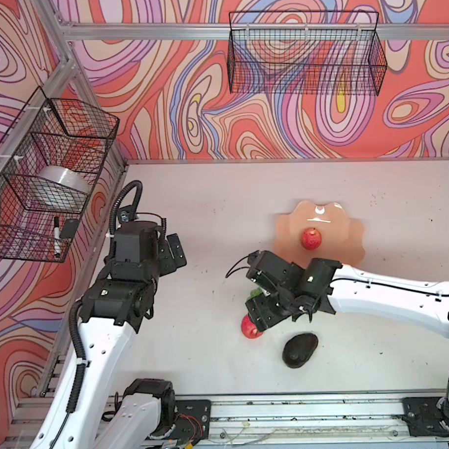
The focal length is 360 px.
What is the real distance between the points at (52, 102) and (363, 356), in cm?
92.8
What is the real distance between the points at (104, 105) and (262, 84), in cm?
48.8
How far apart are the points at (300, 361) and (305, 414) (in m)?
0.105
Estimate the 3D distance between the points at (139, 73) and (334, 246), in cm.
73.9
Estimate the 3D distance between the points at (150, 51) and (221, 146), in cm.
36.7
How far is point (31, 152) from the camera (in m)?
0.776
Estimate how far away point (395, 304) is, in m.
0.502
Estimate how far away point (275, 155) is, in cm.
127.6
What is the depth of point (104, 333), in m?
0.472
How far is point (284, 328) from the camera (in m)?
0.873
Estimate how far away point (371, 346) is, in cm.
85.1
